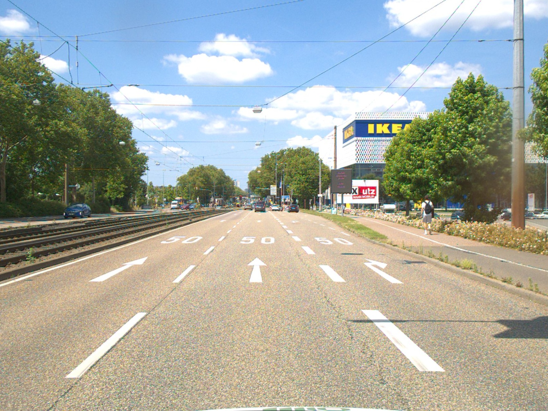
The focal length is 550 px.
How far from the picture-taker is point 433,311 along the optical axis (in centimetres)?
827

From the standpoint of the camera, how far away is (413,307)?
865 cm

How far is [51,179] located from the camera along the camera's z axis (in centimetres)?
6422

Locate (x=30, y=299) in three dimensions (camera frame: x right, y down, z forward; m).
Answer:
(-4.09, 1.50, 9.31)

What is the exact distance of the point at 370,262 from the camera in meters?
15.4

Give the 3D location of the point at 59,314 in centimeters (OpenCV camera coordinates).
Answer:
(-312, 151, 808)

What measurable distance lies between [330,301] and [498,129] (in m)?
20.0

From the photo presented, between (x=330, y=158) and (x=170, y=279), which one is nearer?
(x=170, y=279)

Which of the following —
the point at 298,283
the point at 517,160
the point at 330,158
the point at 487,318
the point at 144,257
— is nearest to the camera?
the point at 487,318

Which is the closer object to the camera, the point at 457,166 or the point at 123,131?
the point at 457,166

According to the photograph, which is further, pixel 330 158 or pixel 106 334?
pixel 330 158

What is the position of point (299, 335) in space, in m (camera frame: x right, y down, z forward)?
(0.33, 1.55, 6.92)

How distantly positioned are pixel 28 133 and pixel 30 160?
32.6 ft

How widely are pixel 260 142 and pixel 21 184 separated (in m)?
26.7

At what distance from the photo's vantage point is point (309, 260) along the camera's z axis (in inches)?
620

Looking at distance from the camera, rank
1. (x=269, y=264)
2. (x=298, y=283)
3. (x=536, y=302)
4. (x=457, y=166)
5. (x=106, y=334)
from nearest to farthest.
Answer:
(x=106, y=334) < (x=536, y=302) < (x=298, y=283) < (x=269, y=264) < (x=457, y=166)

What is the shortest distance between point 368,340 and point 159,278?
20.7ft

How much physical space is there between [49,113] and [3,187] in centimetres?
859

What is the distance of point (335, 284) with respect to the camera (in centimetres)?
1102

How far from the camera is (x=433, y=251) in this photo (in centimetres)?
1688

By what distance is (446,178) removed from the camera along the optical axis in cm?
2730

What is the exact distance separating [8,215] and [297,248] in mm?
41096

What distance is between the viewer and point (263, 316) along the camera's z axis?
786 centimetres
